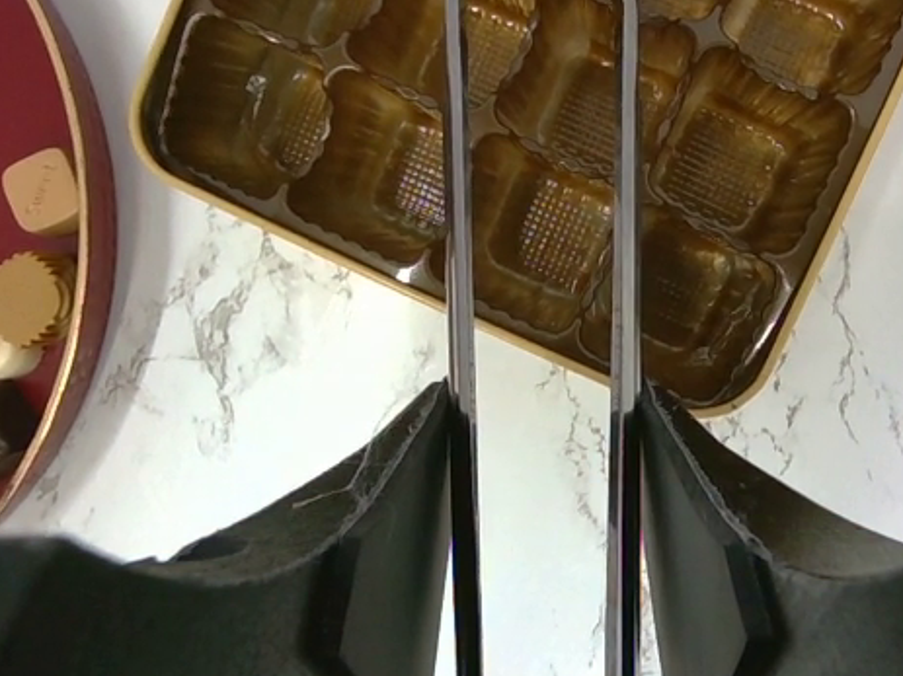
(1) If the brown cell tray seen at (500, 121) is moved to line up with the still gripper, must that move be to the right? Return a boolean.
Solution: True
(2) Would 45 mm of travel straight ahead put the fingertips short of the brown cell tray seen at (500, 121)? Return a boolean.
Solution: True
